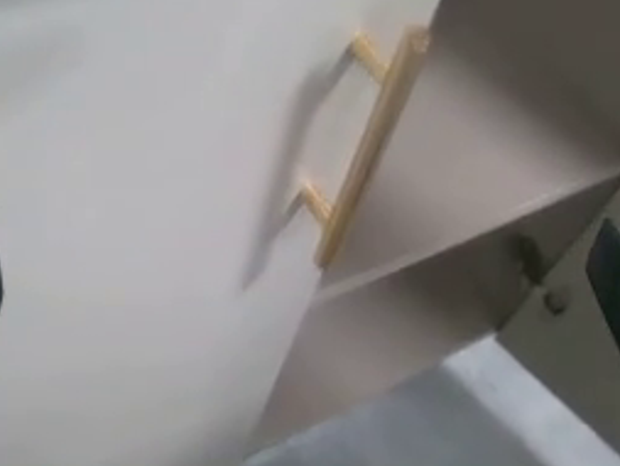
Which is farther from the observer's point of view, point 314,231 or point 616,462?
point 616,462

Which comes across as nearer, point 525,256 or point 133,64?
point 133,64

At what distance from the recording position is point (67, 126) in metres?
0.231

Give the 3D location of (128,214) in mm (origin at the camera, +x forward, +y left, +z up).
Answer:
(294, 68, 7)

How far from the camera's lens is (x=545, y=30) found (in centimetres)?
76.0

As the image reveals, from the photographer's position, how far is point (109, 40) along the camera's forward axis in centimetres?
21.5

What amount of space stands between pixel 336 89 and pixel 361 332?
1.925 feet

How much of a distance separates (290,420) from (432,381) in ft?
0.822

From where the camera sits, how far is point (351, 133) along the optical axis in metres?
0.354

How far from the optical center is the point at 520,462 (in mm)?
968

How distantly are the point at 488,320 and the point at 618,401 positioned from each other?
0.533ft

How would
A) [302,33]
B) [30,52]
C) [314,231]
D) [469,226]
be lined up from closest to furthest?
[30,52]
[302,33]
[314,231]
[469,226]

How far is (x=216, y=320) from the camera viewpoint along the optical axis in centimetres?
42.6

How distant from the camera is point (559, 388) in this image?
0.875m

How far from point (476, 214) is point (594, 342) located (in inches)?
10.27

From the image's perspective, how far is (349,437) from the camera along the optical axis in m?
0.910

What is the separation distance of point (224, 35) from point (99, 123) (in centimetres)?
4.6

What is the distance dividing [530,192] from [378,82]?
0.389 meters

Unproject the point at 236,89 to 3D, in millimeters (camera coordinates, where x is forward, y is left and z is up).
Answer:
(272, 26, 48)

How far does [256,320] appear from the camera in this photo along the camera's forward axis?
1.512 feet

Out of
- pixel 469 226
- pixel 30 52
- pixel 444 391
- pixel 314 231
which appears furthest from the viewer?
pixel 444 391

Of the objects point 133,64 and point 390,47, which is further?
point 390,47

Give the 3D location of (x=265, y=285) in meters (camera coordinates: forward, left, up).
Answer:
(0.430, 0.025, -0.028)
